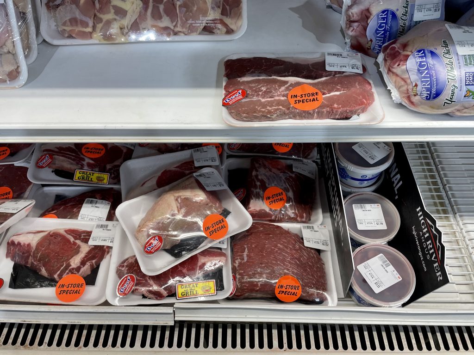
* **width (the small round deli container at (392, 290)):** 0.12 m
* **the red raw beef at (173, 273) overall length:** 0.18 m
* **width of the white price label at (379, 273):** 0.05 m
